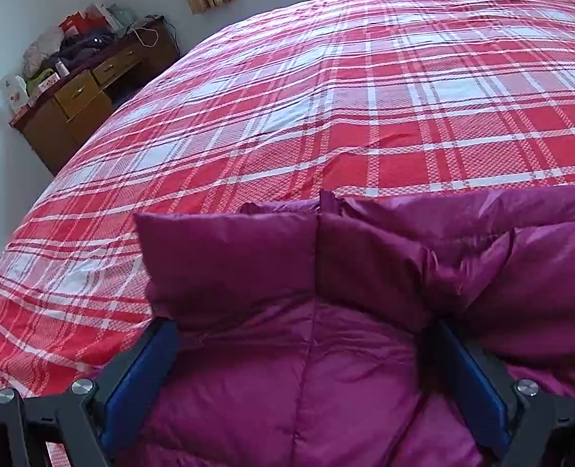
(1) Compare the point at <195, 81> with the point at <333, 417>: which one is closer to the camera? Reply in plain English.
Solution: Between the point at <195, 81> and the point at <333, 417>, the one closer to the camera is the point at <333, 417>.
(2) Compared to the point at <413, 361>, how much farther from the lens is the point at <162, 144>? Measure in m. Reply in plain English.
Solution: The offset in depth of the point at <162, 144> relative to the point at <413, 361> is 0.261 m.
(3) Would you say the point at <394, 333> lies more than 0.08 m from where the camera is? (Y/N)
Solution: Y
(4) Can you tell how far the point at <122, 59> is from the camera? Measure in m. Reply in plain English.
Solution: From the lens, the point at <122, 59> is about 1.536 m away.
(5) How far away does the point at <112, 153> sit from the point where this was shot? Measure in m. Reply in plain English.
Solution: The distance between the lens and the point at <112, 153> is 0.406 m.
